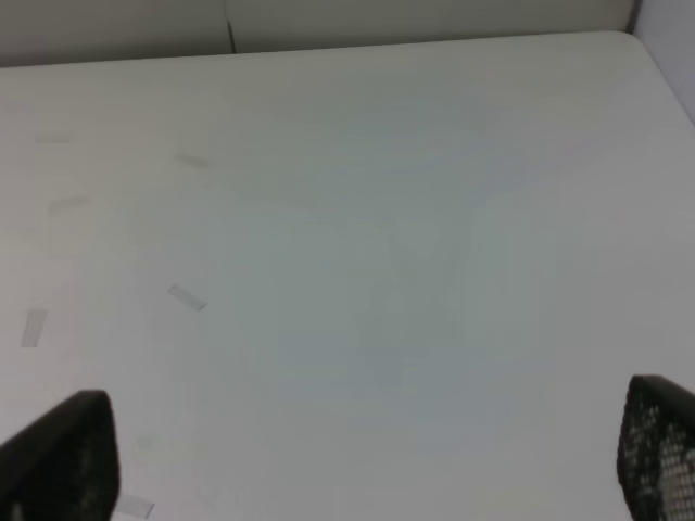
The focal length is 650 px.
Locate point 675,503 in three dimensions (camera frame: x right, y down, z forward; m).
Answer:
(0.052, 0.037, 0.103)

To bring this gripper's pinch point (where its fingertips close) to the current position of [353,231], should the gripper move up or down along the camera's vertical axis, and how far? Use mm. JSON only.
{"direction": "up", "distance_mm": 56}

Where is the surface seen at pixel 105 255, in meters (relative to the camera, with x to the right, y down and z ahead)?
(-0.180, -0.007, 0.497)

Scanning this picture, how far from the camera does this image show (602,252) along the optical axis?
0.470 metres

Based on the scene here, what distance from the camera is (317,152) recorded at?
0.561m

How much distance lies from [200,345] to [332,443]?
11.5 centimetres

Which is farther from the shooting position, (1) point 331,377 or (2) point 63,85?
(2) point 63,85

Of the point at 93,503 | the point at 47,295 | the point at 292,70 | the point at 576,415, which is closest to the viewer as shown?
the point at 93,503

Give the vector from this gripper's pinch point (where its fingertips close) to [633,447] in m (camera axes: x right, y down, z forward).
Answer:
(0.046, 0.001, -0.004)

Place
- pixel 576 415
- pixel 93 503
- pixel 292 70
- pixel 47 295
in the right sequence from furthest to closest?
1. pixel 292 70
2. pixel 47 295
3. pixel 576 415
4. pixel 93 503

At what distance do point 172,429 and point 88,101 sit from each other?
0.369m

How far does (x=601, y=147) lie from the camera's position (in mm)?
543

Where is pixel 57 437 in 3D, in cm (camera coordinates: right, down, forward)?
(-4.2, 2.6, 9.7)

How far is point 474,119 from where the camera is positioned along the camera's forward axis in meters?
0.576

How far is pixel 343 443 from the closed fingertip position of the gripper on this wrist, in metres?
0.278

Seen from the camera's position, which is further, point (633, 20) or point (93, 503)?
point (633, 20)

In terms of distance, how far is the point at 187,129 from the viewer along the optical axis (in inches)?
23.25

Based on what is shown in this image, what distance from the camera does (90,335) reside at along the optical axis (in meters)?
0.449

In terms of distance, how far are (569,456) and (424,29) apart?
1.476 ft

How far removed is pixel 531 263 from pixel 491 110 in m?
0.179

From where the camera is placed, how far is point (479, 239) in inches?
19.12

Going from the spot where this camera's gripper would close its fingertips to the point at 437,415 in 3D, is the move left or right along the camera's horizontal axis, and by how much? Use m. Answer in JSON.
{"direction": "right", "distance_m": 0.051}

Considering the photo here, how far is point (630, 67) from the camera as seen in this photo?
611 mm

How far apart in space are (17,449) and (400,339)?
0.349 metres

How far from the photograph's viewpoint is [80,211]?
530 mm

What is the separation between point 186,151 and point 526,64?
1.074 ft

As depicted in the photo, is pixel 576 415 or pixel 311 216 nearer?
pixel 576 415
